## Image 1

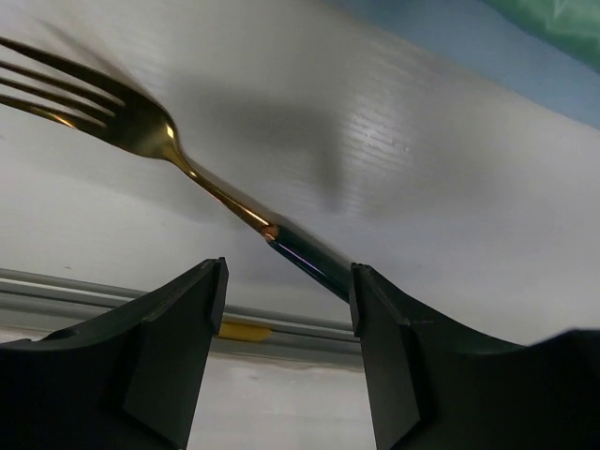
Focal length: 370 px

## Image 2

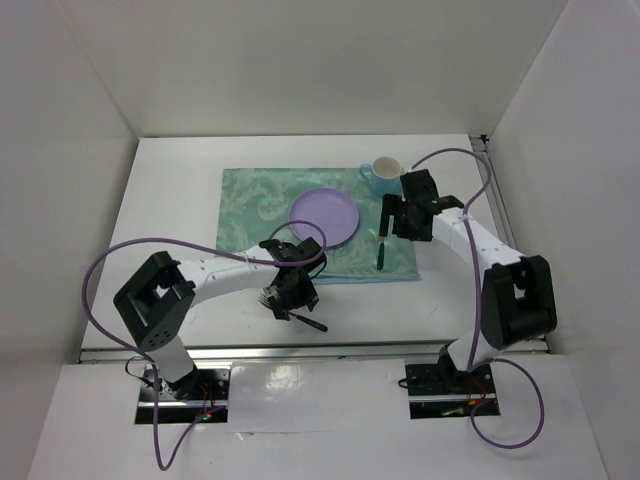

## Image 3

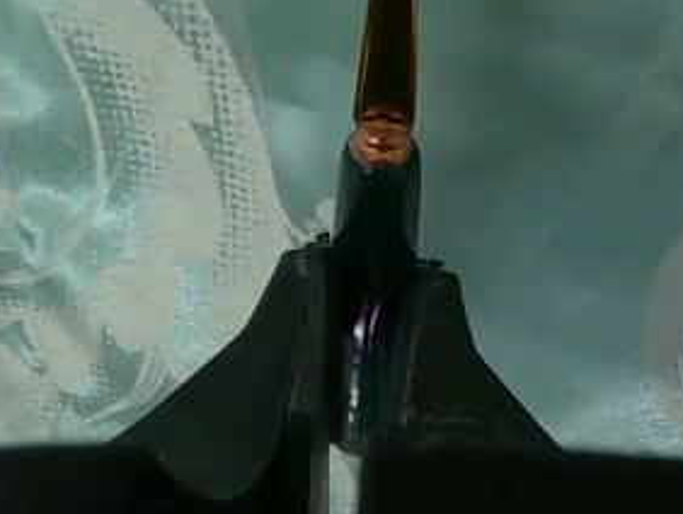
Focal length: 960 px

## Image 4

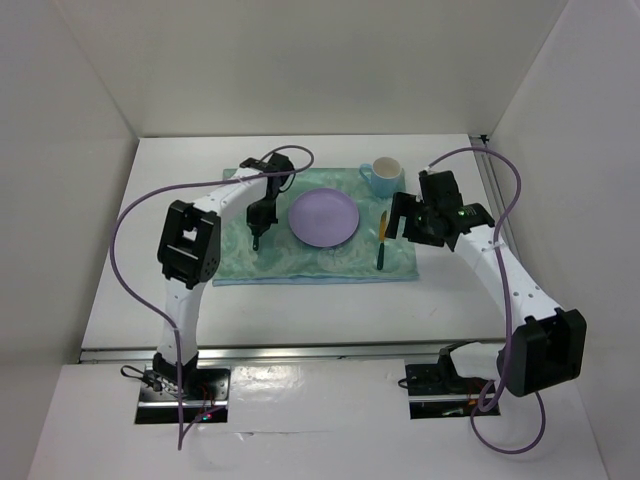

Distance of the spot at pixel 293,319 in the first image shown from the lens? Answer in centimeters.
Roughly 22.1 cm from the viewpoint.

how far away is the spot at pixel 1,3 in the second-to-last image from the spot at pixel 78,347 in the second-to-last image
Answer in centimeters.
roughly 8.7 cm

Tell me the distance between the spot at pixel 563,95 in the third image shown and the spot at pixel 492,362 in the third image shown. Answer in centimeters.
About 6.2 cm apart.

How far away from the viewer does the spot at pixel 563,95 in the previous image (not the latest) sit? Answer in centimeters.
I'd say 14.6 cm.

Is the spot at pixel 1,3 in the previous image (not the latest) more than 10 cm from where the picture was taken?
yes

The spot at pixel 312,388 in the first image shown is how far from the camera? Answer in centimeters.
Estimated at 27.8 cm.

